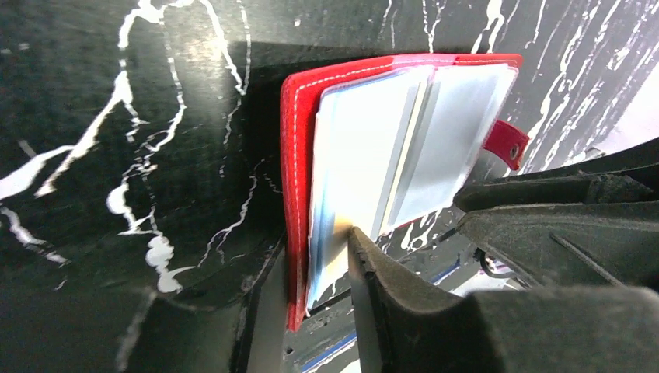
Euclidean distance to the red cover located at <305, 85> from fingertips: 7.1 centimeters
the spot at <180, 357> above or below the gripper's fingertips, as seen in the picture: below
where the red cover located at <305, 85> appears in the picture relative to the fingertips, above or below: above
